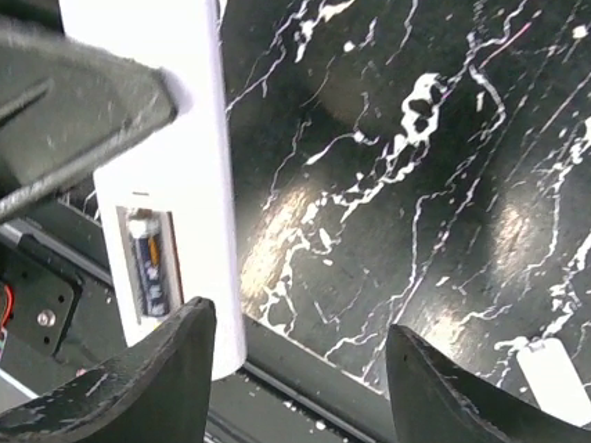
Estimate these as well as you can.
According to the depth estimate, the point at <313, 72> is 0.370 metres from the camera.
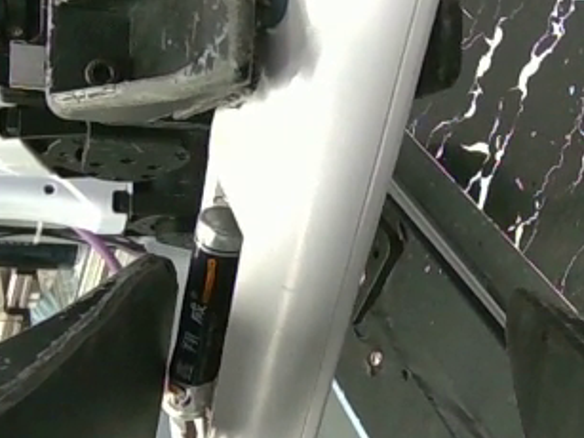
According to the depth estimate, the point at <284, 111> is 0.105 metres from the camera.
